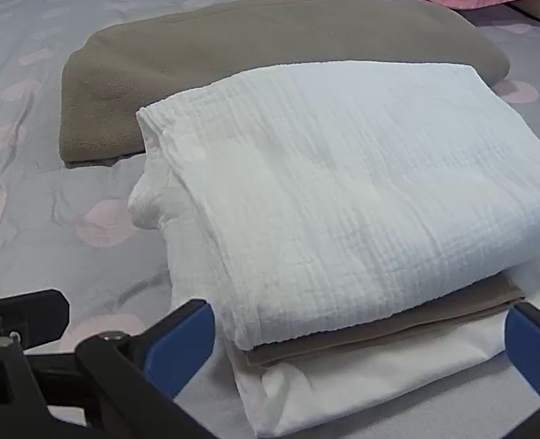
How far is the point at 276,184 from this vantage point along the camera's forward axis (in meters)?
0.335

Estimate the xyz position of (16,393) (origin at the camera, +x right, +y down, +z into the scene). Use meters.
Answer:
(-0.041, 0.028, 0.072)

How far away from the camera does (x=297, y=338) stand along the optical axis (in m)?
0.296

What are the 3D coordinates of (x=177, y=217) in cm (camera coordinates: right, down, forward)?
(-6.0, -0.1, 33.4)

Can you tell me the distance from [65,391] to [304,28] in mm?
578

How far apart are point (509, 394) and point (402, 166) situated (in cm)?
16.6

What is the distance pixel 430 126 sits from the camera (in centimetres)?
35.4

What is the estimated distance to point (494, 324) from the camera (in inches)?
12.08

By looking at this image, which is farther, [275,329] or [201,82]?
[201,82]

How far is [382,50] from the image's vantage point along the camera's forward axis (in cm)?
56.5

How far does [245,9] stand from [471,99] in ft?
1.276

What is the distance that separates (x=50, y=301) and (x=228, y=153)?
0.212 metres

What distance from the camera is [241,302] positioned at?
0.880 feet

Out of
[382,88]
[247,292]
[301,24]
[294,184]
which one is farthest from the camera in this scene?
[301,24]

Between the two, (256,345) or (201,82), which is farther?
(201,82)

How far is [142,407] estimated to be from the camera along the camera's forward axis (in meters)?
0.072

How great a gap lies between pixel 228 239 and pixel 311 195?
62 mm

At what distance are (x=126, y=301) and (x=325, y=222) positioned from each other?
0.181 m

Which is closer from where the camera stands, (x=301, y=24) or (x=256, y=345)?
(x=256, y=345)

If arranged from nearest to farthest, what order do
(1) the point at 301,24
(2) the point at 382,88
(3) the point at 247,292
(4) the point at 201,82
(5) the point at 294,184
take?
(3) the point at 247,292
(5) the point at 294,184
(2) the point at 382,88
(4) the point at 201,82
(1) the point at 301,24

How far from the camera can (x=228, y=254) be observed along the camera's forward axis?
0.284m

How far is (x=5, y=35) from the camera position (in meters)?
0.968

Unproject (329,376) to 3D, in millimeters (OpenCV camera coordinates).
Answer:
(32, 91, 290)
